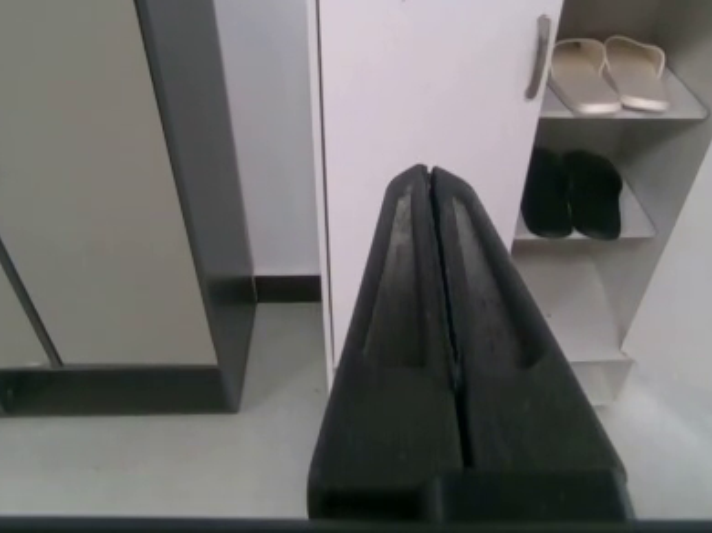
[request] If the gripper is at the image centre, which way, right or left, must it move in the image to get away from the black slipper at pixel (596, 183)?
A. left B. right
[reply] A
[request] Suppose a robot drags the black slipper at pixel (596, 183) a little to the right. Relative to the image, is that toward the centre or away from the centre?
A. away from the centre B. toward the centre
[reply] A
